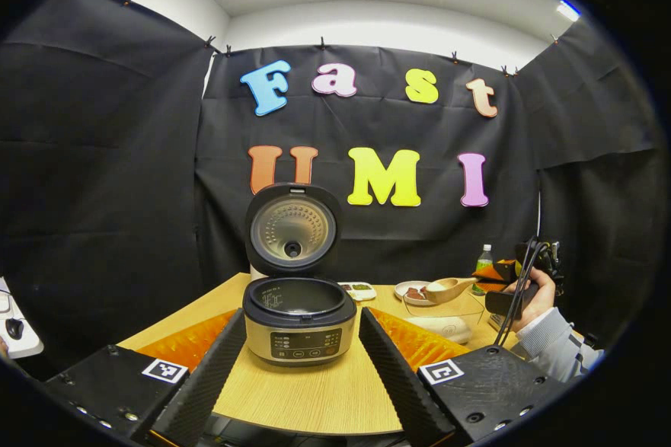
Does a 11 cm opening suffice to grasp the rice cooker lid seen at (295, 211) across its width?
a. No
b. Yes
a. No
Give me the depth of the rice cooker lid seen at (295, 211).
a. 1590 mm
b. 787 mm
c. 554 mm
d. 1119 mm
c. 554 mm
